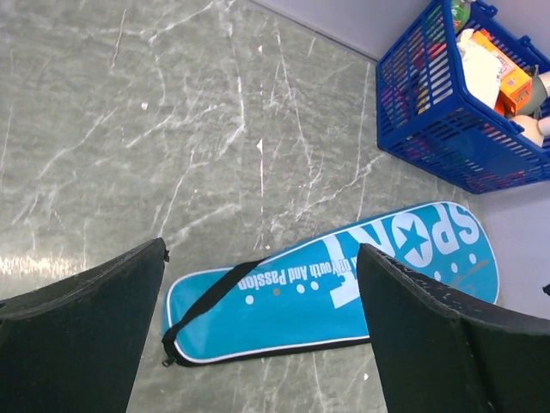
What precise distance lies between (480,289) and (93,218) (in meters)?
0.694

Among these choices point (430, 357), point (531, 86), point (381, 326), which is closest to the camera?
point (430, 357)

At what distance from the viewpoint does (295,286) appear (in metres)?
0.442

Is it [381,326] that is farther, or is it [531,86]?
[531,86]

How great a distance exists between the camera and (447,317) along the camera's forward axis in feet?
0.239

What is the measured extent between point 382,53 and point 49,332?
2.757ft

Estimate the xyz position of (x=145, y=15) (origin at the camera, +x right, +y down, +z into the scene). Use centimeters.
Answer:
(-19.2, -29.0, 50.0)

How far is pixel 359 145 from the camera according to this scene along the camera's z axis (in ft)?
2.131

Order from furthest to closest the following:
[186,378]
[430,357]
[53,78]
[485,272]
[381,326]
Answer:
[485,272]
[53,78]
[186,378]
[381,326]
[430,357]

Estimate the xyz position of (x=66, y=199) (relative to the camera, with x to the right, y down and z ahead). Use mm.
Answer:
(-233, -11, 375)

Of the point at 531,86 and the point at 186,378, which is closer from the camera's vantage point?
the point at 186,378

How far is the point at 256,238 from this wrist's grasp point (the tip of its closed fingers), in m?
0.330

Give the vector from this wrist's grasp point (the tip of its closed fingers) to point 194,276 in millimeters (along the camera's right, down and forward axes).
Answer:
(-87, 62, 244)

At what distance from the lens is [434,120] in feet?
1.811

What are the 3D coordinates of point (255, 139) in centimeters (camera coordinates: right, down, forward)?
(-2.8, -10.8, 53.0)

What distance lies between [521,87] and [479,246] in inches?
12.42

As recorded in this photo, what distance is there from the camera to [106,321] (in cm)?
9.8

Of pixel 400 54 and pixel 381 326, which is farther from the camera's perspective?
pixel 400 54

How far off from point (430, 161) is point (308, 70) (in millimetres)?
310

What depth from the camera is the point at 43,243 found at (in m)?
0.352

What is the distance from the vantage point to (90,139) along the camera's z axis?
1.334 ft

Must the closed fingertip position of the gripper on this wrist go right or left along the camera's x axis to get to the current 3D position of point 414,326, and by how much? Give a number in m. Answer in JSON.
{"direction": "right", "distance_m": 0.043}

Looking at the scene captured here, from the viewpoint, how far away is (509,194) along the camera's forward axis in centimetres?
79.3

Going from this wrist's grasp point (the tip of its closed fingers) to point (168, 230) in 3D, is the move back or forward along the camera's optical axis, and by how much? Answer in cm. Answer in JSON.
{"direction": "forward", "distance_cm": 27.2}

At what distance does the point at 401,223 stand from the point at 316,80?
12.31 inches

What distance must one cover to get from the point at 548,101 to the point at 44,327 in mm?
864

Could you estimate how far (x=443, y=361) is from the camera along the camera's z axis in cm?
7.3
